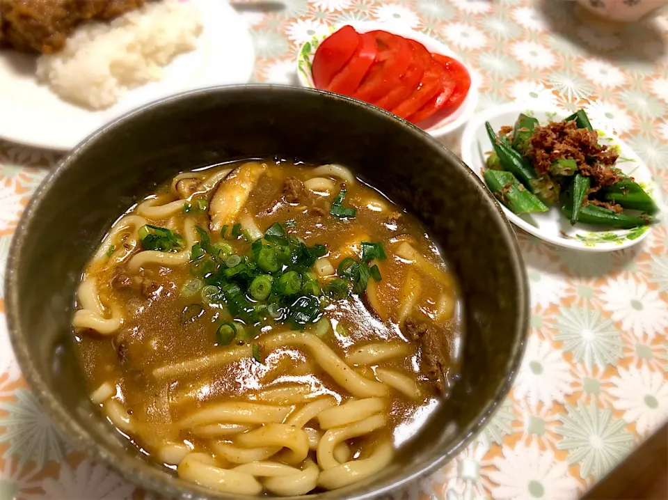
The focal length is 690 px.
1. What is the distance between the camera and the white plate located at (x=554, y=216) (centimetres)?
37.9 centimetres
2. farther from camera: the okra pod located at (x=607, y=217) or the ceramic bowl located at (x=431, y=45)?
The ceramic bowl
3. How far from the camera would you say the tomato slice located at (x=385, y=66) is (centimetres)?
38.5 centimetres
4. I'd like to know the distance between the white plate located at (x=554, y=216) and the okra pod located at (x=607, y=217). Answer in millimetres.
27 millimetres
